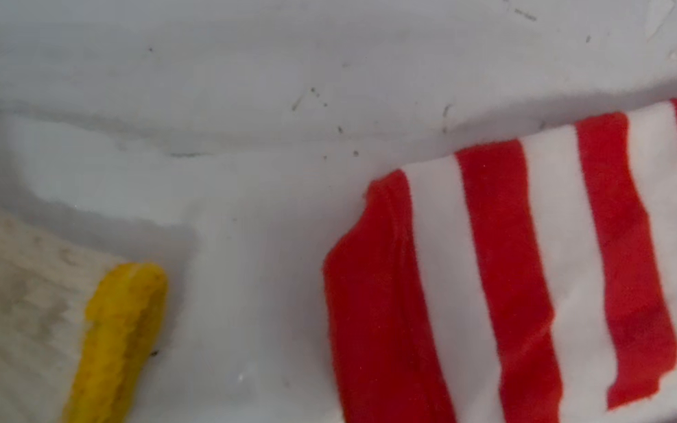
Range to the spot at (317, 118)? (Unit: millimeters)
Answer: About 105 mm
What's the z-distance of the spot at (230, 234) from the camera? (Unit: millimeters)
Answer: About 107 mm
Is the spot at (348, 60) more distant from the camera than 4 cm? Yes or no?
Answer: Yes
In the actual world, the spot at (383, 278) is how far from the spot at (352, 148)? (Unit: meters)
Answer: About 0.029 m
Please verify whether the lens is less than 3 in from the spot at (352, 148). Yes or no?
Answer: No
